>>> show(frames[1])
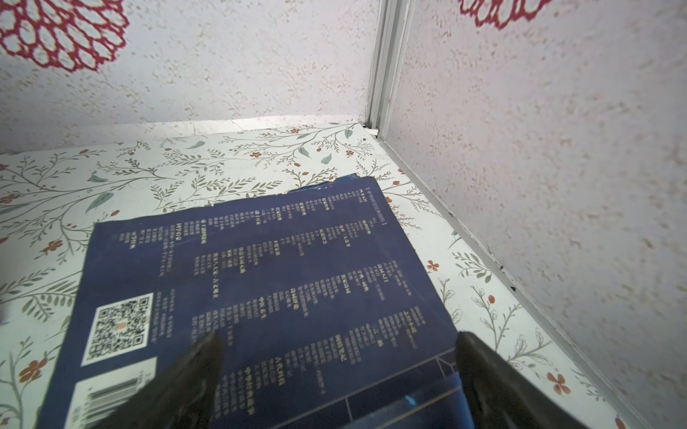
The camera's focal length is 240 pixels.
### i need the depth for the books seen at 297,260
15.8 cm

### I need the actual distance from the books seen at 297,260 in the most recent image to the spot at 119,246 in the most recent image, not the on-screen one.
10.7 cm

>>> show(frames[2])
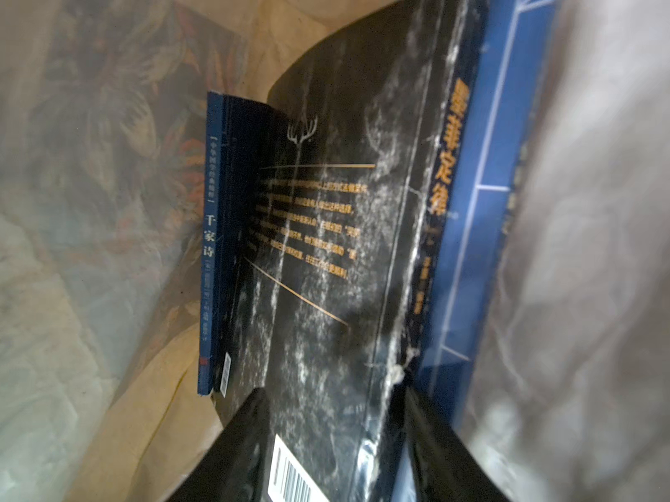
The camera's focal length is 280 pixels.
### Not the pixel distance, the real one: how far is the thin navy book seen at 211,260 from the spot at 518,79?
16.5 cm

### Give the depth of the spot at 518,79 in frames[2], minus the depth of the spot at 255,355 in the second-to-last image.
-4.9 cm

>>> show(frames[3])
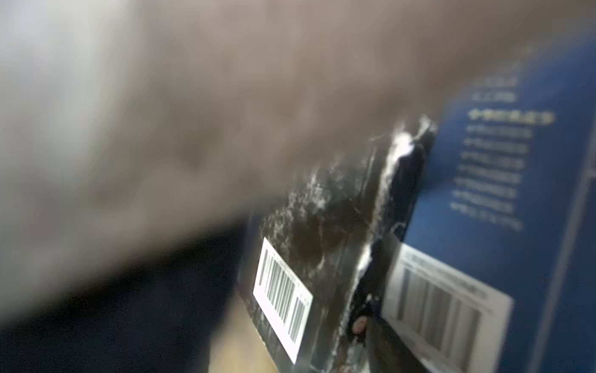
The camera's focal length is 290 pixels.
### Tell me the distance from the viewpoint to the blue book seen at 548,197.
6.7 cm

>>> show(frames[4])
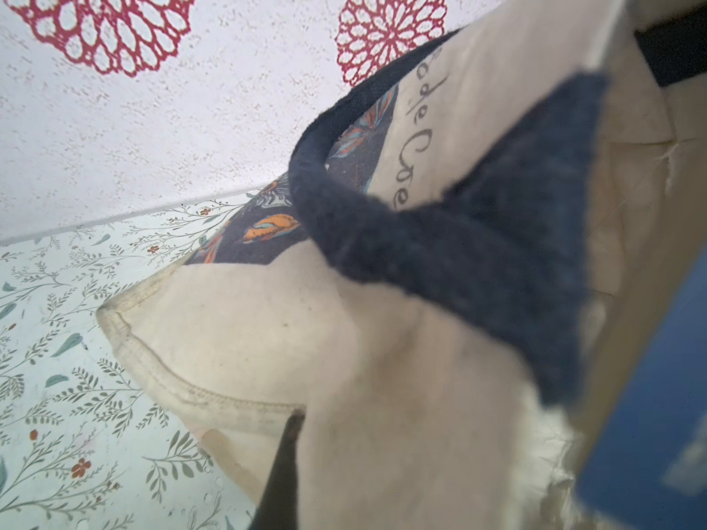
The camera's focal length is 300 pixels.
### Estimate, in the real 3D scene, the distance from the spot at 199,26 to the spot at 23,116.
26.2 cm

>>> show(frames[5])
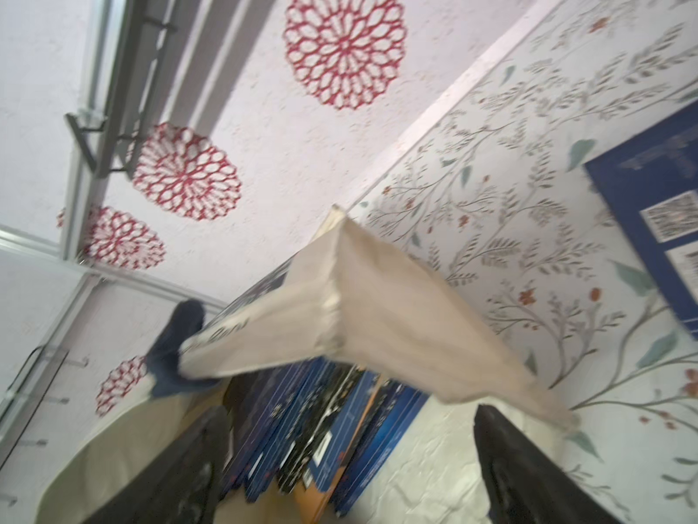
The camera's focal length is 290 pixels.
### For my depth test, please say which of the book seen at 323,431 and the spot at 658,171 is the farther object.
the book seen at 323,431

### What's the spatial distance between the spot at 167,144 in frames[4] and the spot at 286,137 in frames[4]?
18.2 cm

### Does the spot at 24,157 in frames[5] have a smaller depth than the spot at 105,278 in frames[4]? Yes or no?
no

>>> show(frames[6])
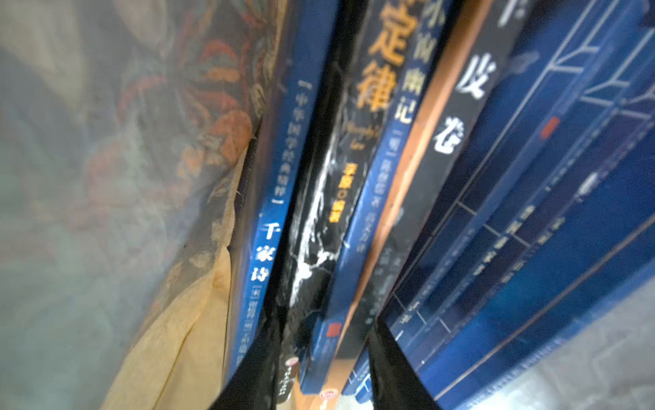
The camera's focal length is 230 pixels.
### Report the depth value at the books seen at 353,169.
5.8 cm

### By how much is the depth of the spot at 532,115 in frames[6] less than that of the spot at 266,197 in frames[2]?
9.5 cm

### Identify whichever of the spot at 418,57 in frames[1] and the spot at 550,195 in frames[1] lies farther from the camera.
the spot at 418,57 in frames[1]

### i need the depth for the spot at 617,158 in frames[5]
22.6 cm

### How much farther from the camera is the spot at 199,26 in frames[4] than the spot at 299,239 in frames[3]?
24.2 cm

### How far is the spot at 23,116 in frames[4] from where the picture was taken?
34.5 cm

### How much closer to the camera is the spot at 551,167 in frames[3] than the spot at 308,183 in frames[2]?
5.7 cm

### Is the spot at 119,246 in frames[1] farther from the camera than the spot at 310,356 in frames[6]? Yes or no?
yes

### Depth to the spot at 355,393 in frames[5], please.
28.2 cm

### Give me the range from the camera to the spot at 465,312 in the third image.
7.8 cm

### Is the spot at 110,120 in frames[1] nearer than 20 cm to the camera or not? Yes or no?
no

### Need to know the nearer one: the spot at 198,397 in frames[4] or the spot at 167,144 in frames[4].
the spot at 198,397 in frames[4]

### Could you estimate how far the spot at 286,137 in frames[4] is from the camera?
47.7 cm

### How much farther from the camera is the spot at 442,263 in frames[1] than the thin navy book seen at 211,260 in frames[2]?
7.4 cm

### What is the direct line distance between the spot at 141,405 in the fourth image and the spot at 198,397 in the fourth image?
22.2 cm

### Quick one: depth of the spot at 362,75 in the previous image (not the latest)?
44.2 cm

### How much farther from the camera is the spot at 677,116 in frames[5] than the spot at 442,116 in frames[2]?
13.5 cm

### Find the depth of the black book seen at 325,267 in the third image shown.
10.1 cm

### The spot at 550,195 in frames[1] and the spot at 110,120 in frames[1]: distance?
60.5 cm

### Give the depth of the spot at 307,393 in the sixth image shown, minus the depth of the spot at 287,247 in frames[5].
-63.2 cm

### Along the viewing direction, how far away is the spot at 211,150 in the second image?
15.4 cm

